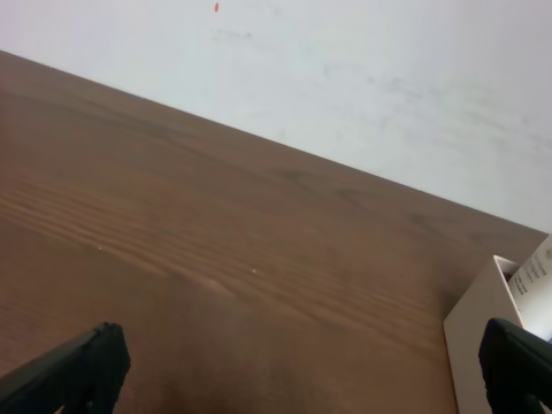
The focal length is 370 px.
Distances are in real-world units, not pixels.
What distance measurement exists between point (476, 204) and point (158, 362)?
0.557 meters

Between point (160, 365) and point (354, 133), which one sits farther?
point (354, 133)

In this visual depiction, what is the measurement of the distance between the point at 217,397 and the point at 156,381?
0.041 meters

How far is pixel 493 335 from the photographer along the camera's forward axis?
86mm

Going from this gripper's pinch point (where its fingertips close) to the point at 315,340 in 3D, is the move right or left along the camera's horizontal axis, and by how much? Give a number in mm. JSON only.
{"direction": "right", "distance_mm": 29}

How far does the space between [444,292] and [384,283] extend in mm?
75

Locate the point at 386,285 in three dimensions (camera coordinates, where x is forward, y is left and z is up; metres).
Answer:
(0.387, -0.117, -0.083)

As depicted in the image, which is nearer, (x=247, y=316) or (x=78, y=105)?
(x=247, y=316)

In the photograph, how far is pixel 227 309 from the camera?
0.308 m

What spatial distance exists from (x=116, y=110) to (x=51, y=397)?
1.806 ft

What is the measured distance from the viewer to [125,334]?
10.53 inches

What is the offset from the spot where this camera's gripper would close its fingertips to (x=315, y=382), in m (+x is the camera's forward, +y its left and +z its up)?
(0.179, -0.025, -0.096)

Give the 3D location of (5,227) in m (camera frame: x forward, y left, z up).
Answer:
(0.320, 0.225, -0.017)

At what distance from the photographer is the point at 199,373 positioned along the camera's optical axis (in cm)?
25.7

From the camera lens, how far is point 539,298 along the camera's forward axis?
10.18 inches

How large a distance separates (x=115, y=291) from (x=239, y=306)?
9.8 centimetres

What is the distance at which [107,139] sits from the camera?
1.578ft

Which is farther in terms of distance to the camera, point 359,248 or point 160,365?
point 359,248

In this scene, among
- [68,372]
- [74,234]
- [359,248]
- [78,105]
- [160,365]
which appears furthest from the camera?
[78,105]

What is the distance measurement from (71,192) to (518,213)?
64.8cm

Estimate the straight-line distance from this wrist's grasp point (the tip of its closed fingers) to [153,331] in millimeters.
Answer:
210

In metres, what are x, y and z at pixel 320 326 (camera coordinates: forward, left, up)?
(0.320, -0.038, -0.103)

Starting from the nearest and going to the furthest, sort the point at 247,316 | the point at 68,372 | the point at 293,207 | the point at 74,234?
the point at 68,372, the point at 247,316, the point at 74,234, the point at 293,207

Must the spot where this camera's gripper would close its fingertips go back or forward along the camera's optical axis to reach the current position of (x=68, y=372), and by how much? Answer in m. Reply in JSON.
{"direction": "back", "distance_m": 0.020}

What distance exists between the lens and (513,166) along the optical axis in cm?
56.6

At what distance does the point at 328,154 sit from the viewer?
0.614m

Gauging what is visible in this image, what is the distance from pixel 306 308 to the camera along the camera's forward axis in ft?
1.089
